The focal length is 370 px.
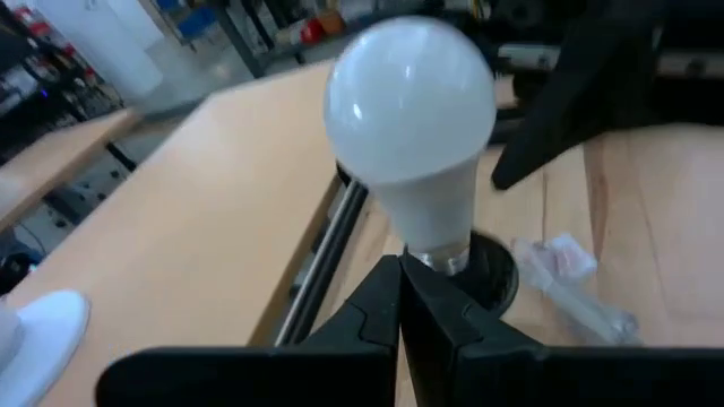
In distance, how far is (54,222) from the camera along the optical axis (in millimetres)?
2704

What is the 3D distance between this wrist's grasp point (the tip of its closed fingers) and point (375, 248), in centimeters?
36.5

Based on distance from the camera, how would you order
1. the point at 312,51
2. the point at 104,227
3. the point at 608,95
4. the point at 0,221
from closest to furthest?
the point at 608,95 < the point at 104,227 < the point at 0,221 < the point at 312,51

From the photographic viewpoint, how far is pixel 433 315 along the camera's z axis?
0.224 ft

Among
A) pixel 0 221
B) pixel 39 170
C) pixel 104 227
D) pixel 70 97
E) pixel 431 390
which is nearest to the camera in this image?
pixel 431 390

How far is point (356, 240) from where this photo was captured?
496mm

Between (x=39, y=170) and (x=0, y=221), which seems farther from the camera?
(x=39, y=170)

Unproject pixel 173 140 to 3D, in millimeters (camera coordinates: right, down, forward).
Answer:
(-572, -198, 1087)

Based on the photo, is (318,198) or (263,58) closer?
(318,198)

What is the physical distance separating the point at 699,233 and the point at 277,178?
0.59 meters

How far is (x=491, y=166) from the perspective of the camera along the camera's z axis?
0.49 metres

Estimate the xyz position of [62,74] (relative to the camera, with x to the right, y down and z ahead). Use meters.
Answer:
(-1.617, -0.711, 1.936)

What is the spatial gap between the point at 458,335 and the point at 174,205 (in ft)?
2.75

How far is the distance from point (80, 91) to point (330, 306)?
7.831 ft

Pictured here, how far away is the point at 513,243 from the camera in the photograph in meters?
0.40

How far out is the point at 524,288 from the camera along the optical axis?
0.36m

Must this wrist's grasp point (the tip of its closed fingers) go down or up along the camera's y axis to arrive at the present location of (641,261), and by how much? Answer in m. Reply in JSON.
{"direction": "down", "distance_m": 0.031}

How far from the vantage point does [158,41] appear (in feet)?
16.69

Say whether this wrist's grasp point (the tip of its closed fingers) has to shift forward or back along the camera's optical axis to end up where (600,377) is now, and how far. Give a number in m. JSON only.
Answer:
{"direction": "back", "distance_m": 0.075}

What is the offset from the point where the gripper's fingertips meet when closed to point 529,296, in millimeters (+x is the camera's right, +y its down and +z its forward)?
(148, 67, 240)

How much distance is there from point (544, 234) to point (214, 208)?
1.883ft

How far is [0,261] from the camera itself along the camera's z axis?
5.155 feet

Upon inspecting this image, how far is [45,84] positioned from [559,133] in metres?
2.53

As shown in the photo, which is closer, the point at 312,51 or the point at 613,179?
the point at 613,179

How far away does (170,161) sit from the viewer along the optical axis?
0.98 meters

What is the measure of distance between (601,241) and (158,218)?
0.78 meters

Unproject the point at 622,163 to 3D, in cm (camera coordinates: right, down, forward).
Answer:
(29.4, -5.0, 41.4)
